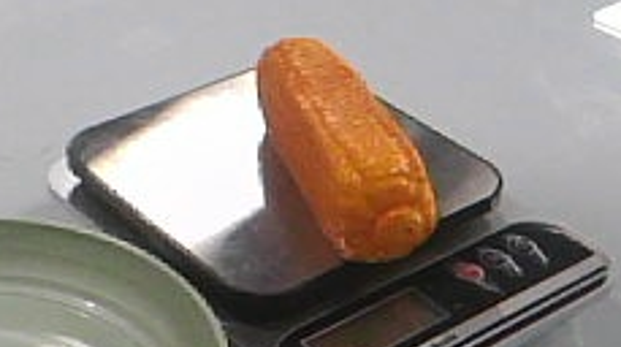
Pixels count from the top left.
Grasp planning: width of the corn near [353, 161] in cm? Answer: 4.3 cm or so.
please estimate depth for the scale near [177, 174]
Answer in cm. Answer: It's 53.2 cm away.
